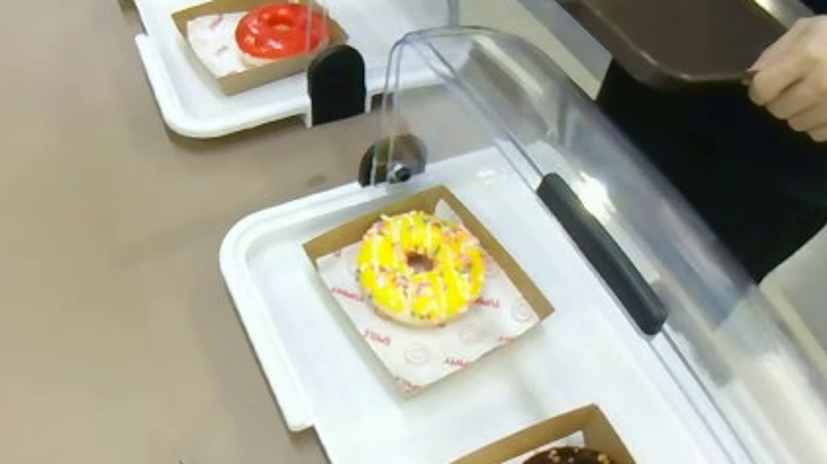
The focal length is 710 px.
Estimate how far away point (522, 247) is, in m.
0.556
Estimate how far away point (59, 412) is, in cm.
46.2
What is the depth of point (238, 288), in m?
0.496
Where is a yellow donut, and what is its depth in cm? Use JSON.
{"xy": [420, 263], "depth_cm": 51.0}
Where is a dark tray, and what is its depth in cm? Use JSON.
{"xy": [684, 14], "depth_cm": 50.9}
